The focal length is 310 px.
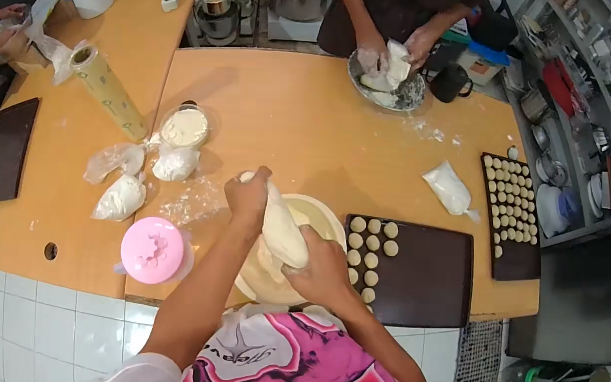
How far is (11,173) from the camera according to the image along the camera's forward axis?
0.592 m

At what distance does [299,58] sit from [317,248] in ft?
2.059

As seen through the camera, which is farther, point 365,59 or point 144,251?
point 365,59

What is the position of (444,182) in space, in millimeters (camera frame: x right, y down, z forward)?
(363, -28, 733)

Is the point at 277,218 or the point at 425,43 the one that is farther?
the point at 425,43

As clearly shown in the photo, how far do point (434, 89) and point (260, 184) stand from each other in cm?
69.9

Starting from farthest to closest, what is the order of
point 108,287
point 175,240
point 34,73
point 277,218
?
point 34,73
point 108,287
point 175,240
point 277,218

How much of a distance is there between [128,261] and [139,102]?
481mm

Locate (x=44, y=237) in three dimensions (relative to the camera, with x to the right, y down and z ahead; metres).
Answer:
(-0.671, 0.106, 0.571)

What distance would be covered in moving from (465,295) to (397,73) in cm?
59.5

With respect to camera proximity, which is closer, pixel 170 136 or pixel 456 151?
pixel 170 136

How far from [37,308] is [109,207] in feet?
3.958

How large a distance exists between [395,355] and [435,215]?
43.6cm

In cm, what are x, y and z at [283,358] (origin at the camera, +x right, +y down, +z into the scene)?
(-1.9, 19.3, 31.6)

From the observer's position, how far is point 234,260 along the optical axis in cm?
41.2

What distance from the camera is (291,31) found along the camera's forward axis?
1607 mm

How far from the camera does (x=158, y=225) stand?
0.479 m

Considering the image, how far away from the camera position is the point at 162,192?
2.155ft

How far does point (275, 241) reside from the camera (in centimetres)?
40.6

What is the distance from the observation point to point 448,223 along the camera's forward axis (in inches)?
28.05

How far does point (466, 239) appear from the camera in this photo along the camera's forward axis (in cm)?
71.2

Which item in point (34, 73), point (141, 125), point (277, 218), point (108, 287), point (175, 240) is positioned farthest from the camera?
point (34, 73)

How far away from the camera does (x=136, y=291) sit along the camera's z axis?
1.867 feet
